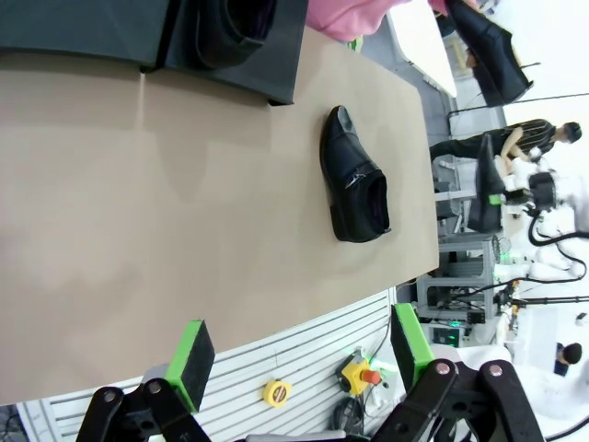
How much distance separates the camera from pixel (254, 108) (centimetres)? 51.8 cm
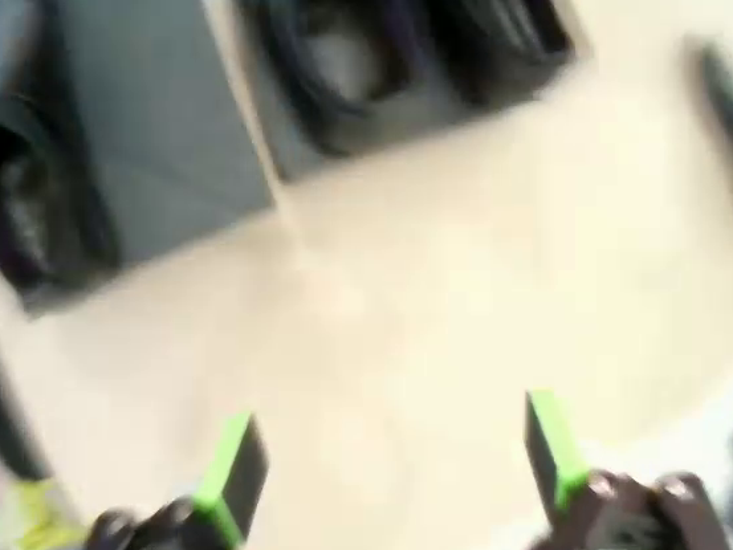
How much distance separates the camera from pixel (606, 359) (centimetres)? 42.5 cm
